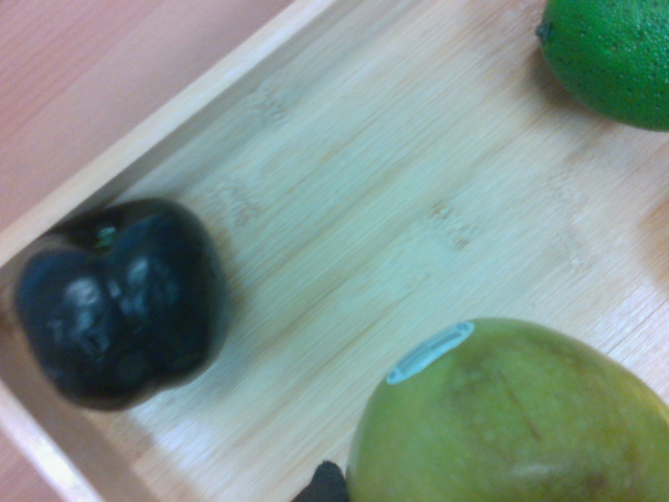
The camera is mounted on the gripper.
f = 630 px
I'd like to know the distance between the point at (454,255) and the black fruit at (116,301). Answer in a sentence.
The direct distance between the point at (454,255) and the black fruit at (116,301) works out to 12.1 cm.

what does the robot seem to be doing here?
probably picking up or placing produce

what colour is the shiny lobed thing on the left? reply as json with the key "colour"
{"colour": "black"}

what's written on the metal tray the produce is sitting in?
the tray is wooden, no writing visible

